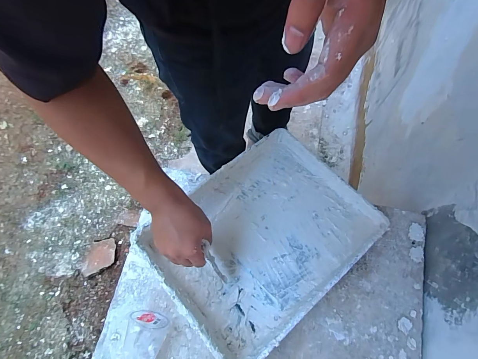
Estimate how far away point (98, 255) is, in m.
1.113
